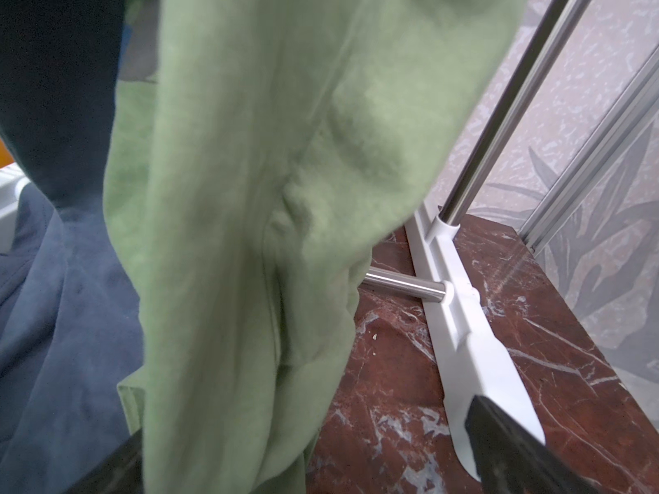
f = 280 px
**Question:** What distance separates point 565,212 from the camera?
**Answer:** 0.447 metres

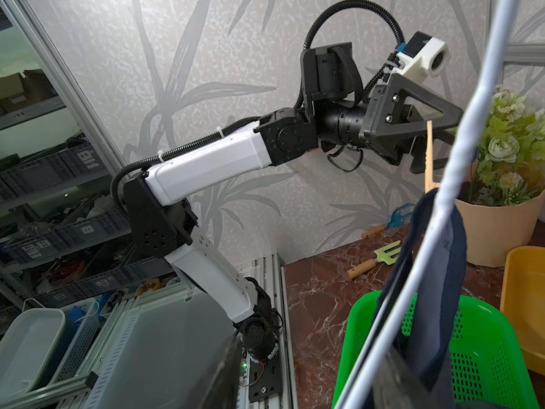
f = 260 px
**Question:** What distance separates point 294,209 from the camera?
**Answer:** 0.834 metres

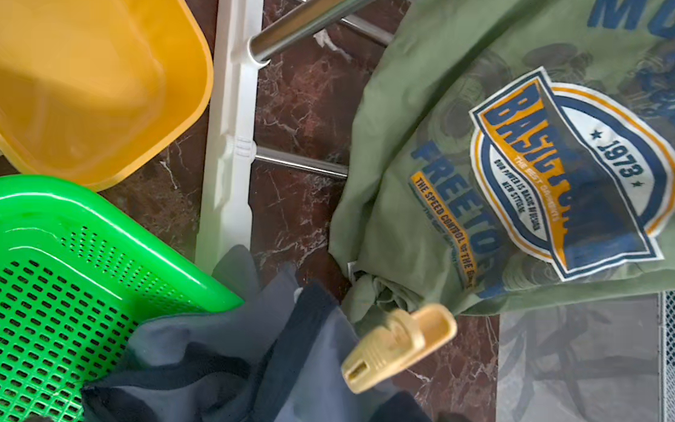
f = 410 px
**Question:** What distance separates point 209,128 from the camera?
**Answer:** 0.362 metres

